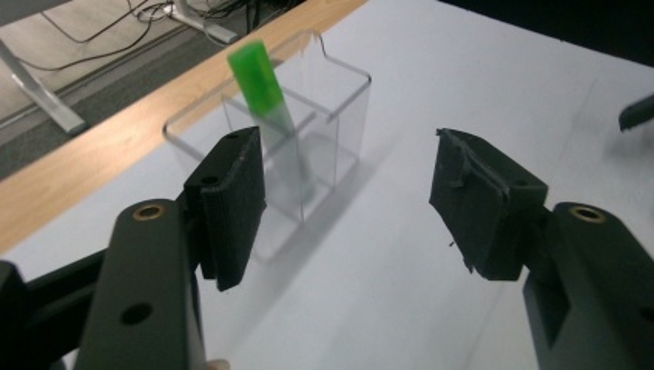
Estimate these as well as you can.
front-most of pixel <554, 153>, pixel <68, 94>: Pixel <554, 153>
pixel <372, 196> depth estimate: 27.3 cm
Euclidean pixel <554, 153>–pixel <372, 196>: 17.6 cm
3D dist pixel <424, 57> to pixel <34, 80>: 157.0 cm
camera range to pixel <45, 84>: 138.9 cm
pixel <424, 57> depth value: 39.2 cm
nearest pick (pixel <34, 80>, pixel <414, 111>): Pixel <414, 111>
